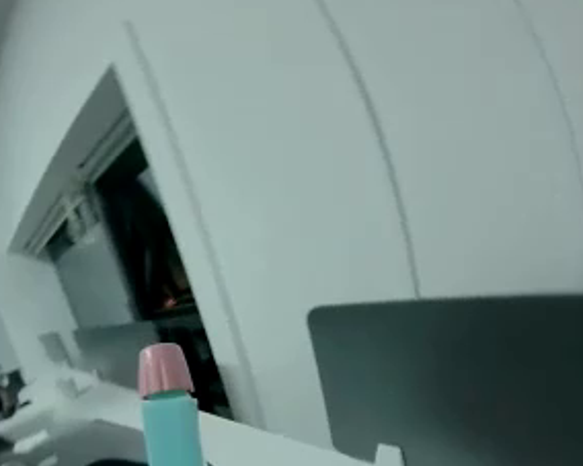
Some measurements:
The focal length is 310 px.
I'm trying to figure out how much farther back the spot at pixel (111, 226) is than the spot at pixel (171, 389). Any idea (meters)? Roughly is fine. 1.2 m
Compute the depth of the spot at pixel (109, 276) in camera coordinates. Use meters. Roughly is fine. 1.6 m
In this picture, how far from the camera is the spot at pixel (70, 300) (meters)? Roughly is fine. 2.0 m
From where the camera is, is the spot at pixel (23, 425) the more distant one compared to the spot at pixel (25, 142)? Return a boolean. false
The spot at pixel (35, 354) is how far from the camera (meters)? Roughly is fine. 1.7 m
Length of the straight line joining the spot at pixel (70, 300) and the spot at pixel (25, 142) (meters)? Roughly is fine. 1.3 m
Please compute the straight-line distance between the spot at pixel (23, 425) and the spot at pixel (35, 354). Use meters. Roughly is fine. 1.5 m
